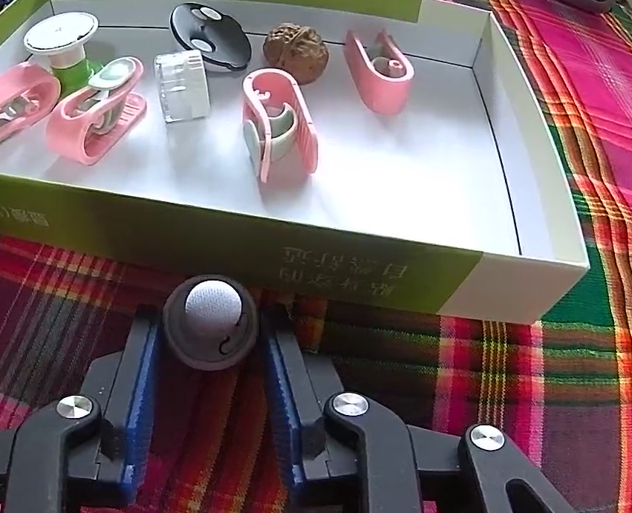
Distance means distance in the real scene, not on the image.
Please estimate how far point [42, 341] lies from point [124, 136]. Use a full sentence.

The straight-line distance between point [42, 341] and point [124, 136] is 0.089 m.

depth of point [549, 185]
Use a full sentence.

Relative to the camera, point [549, 185] sits at a depth of 0.141 m.

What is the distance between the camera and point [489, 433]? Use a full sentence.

The z-distance from the camera to point [489, 433] is 0.079 m.

